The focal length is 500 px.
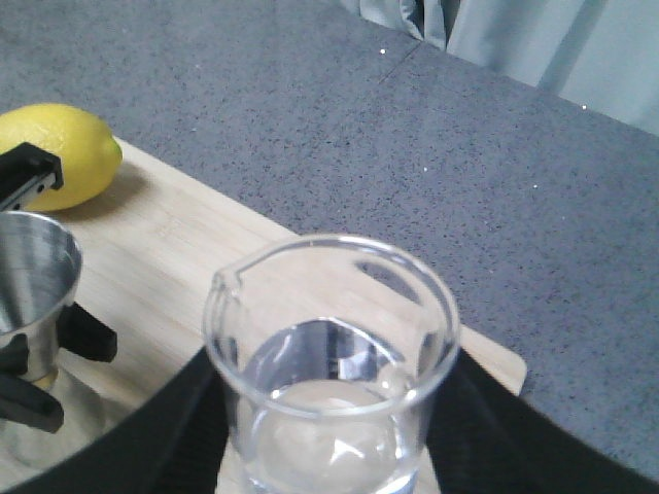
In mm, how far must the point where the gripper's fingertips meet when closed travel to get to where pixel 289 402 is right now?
20

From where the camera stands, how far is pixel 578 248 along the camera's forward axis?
39.6cm

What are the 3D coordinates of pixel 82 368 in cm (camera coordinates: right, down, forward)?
(-13.3, 7.1, 27.1)

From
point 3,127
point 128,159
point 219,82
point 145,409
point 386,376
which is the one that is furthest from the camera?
point 219,82

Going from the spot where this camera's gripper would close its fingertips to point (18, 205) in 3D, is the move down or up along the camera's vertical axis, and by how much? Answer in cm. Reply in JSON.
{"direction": "up", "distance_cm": 4.5}

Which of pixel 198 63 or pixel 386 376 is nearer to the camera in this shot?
pixel 386 376

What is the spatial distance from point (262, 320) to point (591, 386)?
28.6 cm

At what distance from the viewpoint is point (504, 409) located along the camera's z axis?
0.270 ft

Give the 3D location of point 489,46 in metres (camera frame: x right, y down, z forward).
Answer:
(0.164, -0.199, 0.533)

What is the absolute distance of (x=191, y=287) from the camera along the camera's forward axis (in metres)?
0.31

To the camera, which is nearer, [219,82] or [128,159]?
[128,159]

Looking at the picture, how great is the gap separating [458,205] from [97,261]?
0.27 m

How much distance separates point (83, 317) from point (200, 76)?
338mm

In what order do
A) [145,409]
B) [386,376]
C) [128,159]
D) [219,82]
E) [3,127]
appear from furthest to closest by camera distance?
[219,82]
[128,159]
[3,127]
[386,376]
[145,409]

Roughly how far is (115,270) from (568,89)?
48.2 cm

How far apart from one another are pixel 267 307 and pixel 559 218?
0.36 metres

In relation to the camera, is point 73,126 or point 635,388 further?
point 635,388

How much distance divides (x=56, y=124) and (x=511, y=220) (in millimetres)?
327

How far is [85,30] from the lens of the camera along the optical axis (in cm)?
49.9

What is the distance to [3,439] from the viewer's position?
241 mm

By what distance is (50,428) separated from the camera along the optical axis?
0.575 ft

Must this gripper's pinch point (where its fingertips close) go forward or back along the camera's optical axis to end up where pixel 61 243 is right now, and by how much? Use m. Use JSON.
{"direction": "forward", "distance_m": 0.046}

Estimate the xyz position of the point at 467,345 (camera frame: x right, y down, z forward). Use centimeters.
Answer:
(8.2, 6.6, 30.7)

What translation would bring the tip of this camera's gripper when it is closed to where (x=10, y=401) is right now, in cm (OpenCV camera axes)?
(-10.5, 2.2, 4.7)

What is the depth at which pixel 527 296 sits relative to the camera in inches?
14.18

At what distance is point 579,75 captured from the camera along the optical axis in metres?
0.53

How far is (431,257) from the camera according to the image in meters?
0.37
